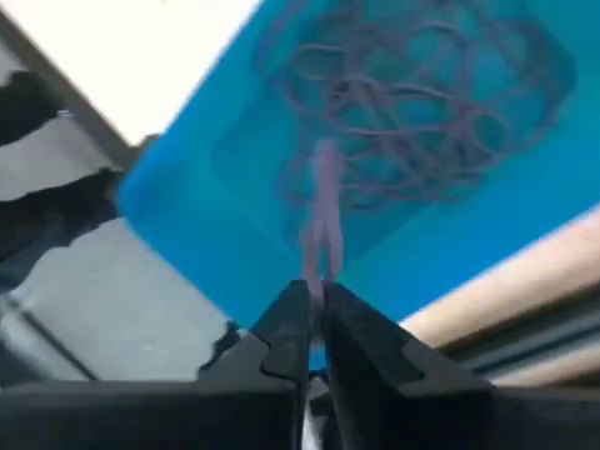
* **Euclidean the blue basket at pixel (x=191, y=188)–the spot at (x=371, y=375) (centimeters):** 18.3
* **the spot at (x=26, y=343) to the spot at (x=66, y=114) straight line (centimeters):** 191.7
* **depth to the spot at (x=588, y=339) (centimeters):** 20.7
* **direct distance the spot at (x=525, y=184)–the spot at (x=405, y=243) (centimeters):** 6.4
